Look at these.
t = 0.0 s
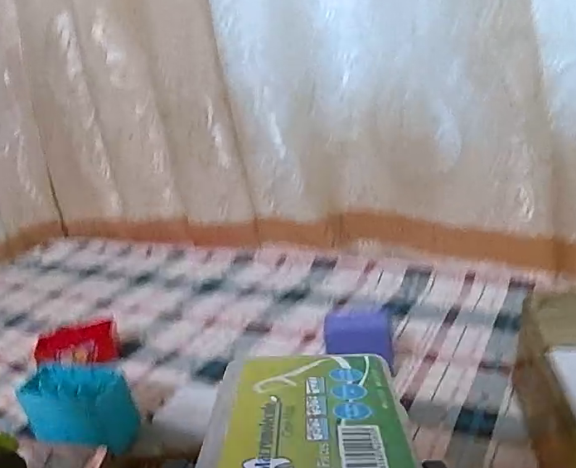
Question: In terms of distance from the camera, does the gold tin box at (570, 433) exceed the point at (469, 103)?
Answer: No

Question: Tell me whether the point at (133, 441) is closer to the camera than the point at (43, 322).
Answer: Yes

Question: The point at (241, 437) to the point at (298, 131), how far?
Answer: Somewhere around 0.362 m.

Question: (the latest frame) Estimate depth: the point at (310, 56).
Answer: 0.429 m, roughly.

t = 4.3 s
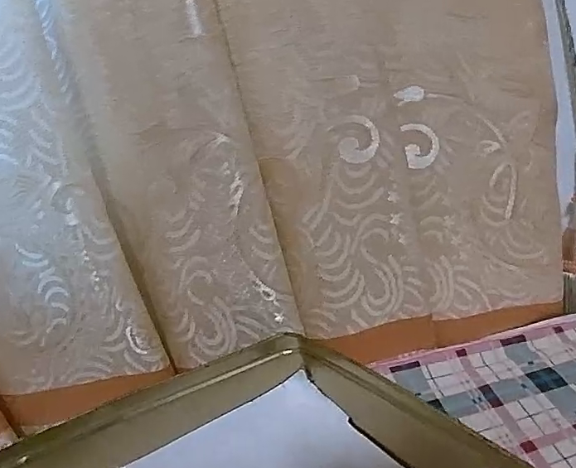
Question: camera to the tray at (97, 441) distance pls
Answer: I'd say 0.262 m.

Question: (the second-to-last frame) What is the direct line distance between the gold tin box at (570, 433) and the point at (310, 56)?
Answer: Estimated: 0.362 m.

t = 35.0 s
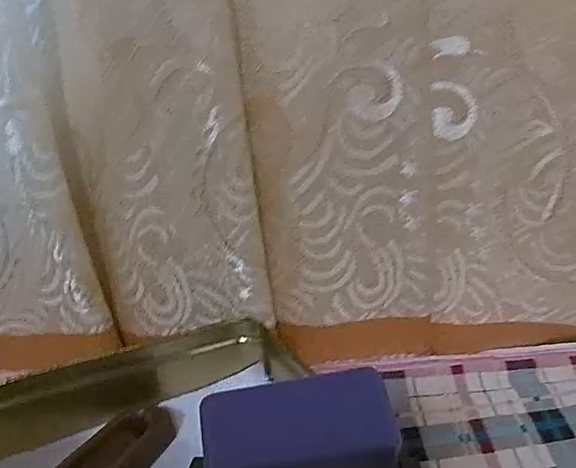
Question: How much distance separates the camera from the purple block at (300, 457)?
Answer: Roughly 0.090 m.

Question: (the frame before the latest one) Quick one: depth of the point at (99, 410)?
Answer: The camera is 0.266 m from the point at (99, 410).

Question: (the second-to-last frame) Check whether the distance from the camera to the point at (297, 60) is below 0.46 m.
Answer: Yes

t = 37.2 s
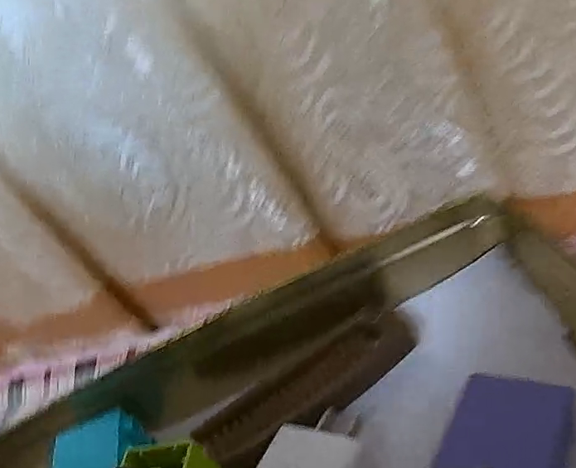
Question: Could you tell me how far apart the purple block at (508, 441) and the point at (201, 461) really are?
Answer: That's roughly 0.102 m.

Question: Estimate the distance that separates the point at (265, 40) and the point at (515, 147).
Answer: Somewhere around 0.117 m.

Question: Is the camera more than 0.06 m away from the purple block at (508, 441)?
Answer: Yes

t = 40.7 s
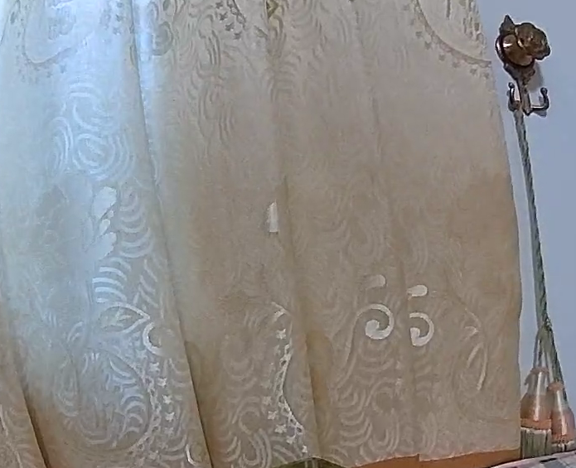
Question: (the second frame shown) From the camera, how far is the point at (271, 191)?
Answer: Roughly 0.315 m.

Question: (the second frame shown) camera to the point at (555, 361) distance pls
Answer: Maybe 0.303 m.

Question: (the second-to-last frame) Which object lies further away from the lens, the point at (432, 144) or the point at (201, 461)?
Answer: The point at (432, 144).

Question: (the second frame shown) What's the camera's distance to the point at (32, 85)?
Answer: Roughly 0.276 m.

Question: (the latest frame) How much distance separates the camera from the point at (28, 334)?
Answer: About 0.401 m.

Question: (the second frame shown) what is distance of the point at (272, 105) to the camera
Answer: 0.298 m.

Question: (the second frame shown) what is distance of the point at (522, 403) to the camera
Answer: Around 0.269 m.

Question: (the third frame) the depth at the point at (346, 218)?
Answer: Maybe 0.258 m.

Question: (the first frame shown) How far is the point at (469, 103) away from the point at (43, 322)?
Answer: Estimated: 0.409 m.

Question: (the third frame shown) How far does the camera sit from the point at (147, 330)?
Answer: I'd say 0.290 m.

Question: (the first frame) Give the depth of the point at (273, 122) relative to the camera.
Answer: Estimated at 0.444 m.

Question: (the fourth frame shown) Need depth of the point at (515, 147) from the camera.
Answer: Maybe 0.209 m.

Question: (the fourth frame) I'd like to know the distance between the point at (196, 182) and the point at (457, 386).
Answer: Estimated: 0.158 m.

